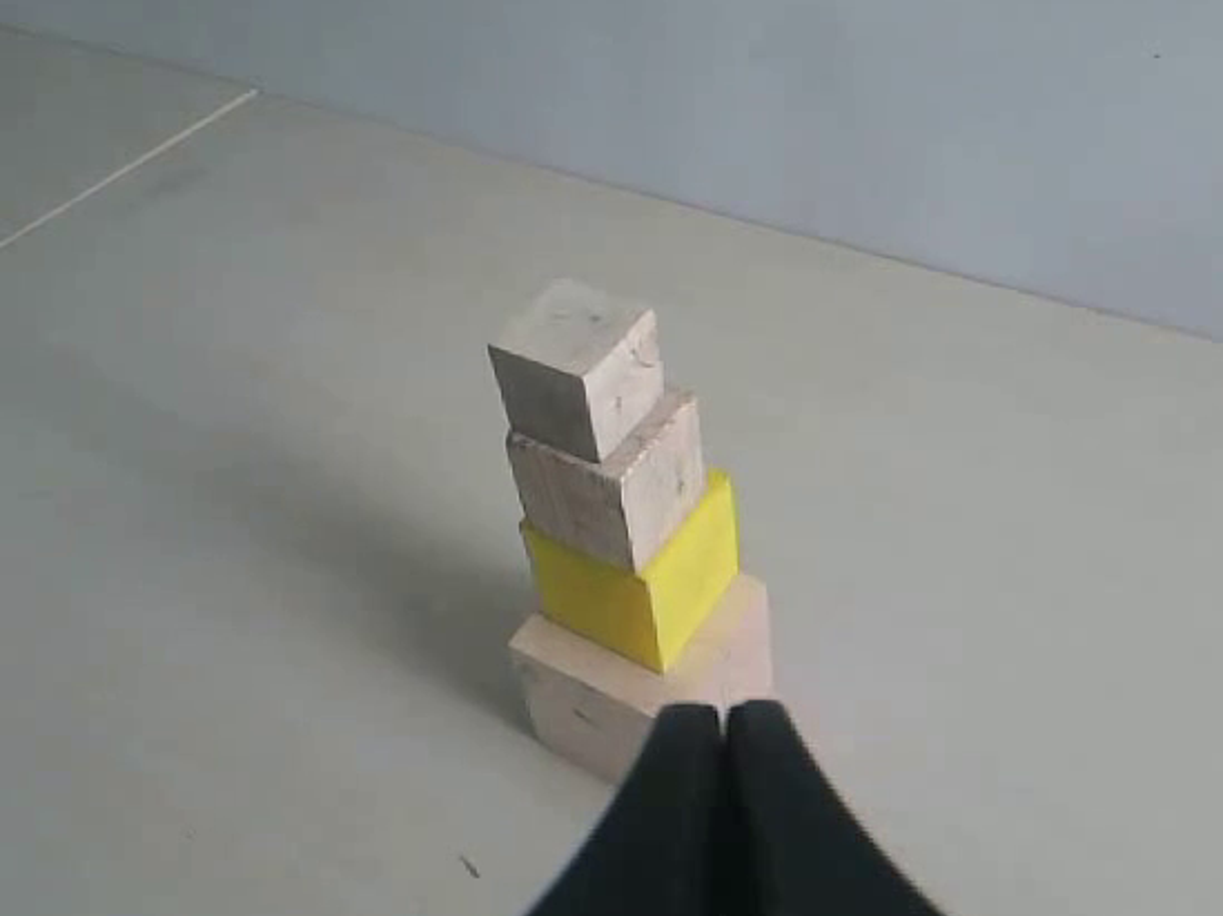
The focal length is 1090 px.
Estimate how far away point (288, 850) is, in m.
0.49
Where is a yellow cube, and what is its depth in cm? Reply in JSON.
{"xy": [647, 611], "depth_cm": 40.9}
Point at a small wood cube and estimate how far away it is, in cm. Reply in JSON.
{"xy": [575, 364], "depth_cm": 34.1}
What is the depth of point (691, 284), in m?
0.77
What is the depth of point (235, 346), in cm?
75.6
